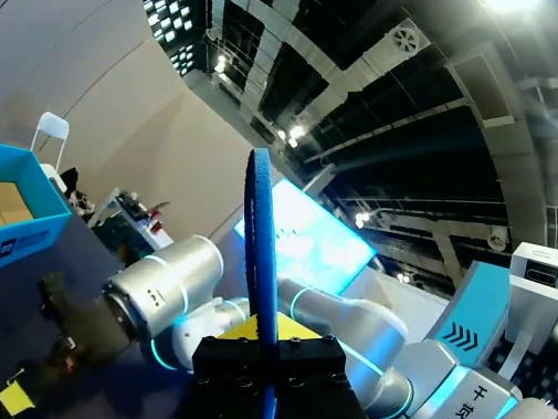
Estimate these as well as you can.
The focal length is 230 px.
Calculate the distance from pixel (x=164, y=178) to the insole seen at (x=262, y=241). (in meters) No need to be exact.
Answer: About 2.4 metres.
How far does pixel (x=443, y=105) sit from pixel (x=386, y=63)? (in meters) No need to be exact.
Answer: About 1.6 metres.
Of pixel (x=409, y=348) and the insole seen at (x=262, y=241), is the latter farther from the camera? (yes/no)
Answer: No.
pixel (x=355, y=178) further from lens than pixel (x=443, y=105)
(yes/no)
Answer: Yes.
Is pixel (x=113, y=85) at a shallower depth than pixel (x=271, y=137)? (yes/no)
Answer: Yes.
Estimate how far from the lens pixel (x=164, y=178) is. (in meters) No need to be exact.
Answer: About 2.1 metres.
